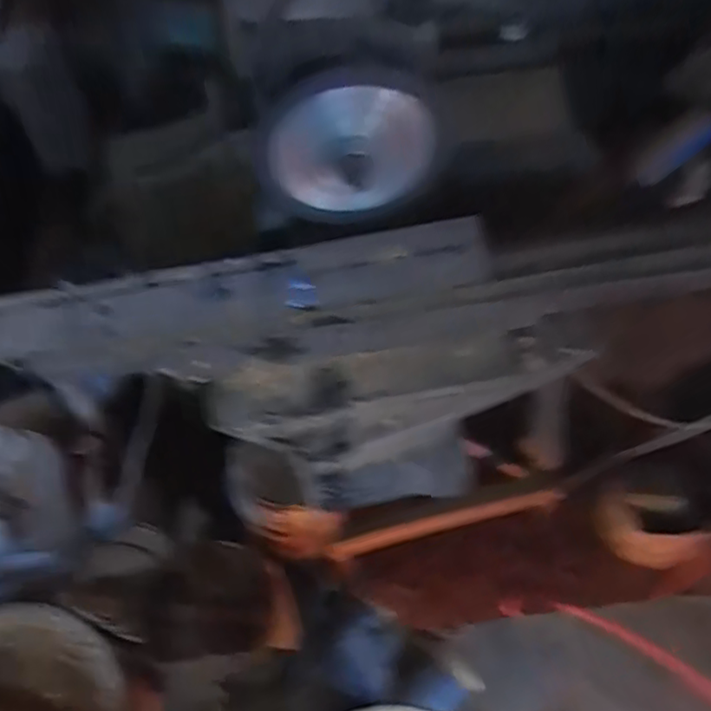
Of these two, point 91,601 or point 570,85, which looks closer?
point 91,601

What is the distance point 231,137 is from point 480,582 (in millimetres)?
822

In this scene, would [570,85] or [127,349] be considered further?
[570,85]

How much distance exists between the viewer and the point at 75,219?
0.902m

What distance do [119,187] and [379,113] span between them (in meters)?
0.545

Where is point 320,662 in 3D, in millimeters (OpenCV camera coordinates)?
(-34, 296, 612)

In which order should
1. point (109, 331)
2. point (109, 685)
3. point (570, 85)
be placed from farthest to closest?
point (570, 85)
point (109, 685)
point (109, 331)

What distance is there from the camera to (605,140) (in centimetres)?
144.3

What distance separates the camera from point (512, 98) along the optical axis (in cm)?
57.5

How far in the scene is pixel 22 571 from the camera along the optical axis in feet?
2.931

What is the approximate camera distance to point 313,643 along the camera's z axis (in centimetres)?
63.0

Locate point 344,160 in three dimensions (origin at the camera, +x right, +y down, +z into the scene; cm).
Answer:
(-0.7, -12.2, 39.7)

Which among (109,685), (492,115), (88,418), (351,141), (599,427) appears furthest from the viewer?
(88,418)

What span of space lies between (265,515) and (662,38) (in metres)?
1.201

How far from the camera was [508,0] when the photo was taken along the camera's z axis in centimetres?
112.7

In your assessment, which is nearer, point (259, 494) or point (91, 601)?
point (91, 601)

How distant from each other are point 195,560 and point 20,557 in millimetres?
254

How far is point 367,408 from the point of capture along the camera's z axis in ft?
1.545

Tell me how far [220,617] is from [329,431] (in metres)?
0.455

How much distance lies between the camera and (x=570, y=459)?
1.112 meters

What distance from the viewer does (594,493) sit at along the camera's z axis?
3.344ft

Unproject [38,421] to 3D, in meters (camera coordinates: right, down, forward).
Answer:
(-0.617, 0.129, 1.232)

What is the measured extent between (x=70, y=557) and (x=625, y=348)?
2.857 feet
